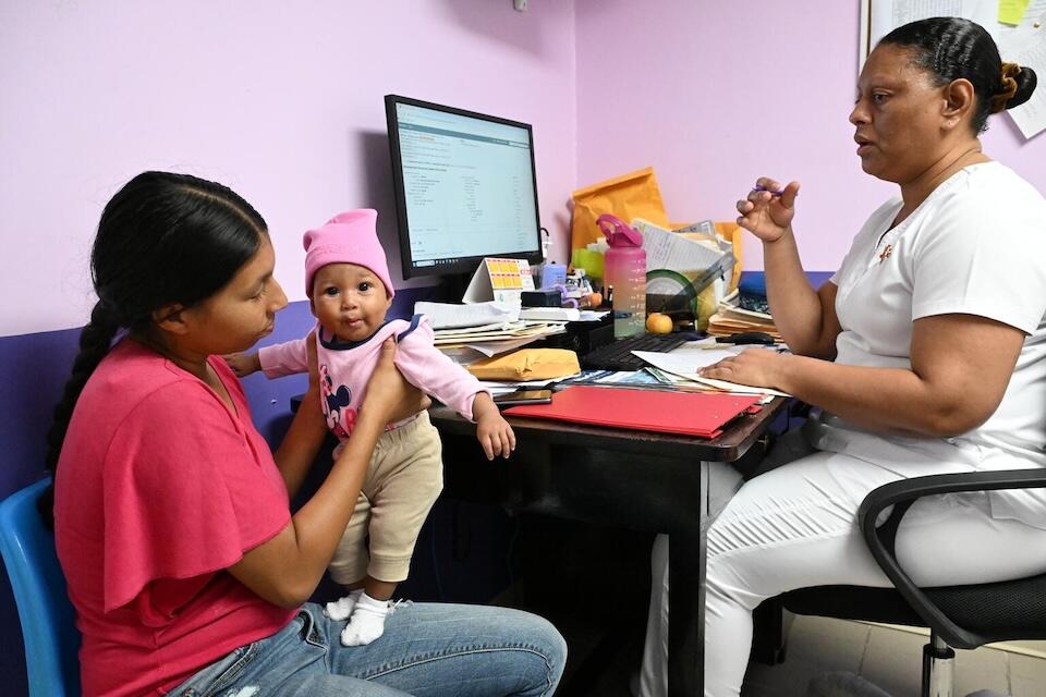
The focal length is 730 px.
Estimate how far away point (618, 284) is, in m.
1.99
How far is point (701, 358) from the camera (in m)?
1.50
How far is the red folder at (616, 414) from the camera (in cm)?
113.4
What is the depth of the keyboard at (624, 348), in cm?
161.4
